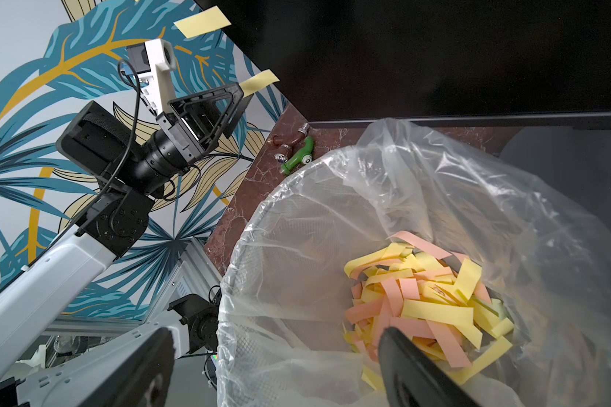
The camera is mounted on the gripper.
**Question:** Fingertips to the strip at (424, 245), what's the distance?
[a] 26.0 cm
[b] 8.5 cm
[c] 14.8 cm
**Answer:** a

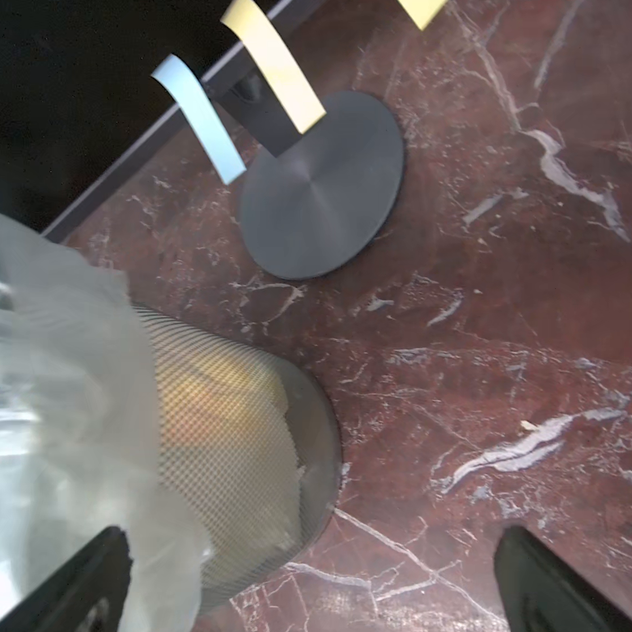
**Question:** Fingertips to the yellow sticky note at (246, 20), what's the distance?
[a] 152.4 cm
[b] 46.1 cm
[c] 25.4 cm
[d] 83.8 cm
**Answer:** c

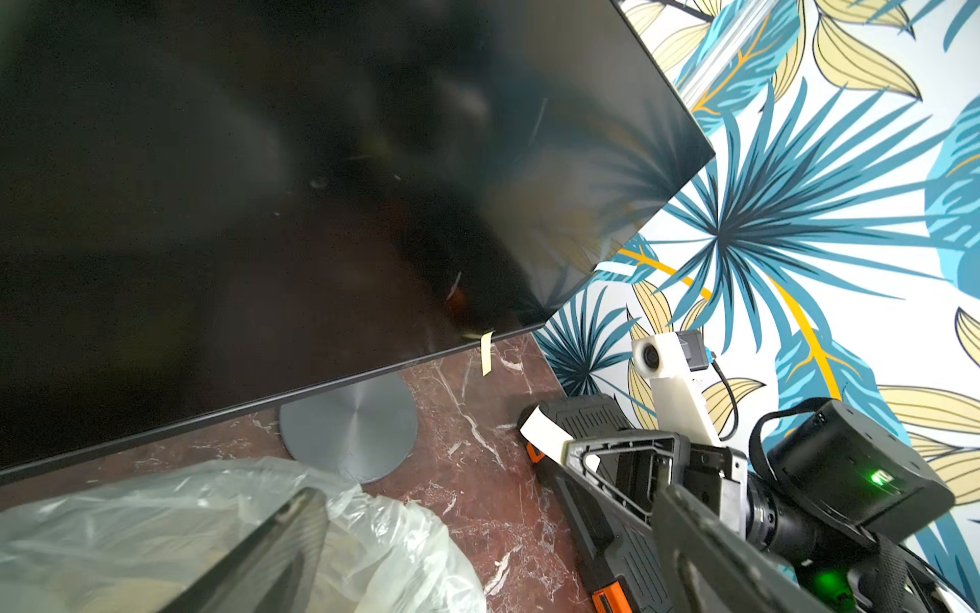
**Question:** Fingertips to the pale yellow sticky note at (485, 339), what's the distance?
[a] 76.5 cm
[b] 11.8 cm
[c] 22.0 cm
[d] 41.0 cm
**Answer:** d

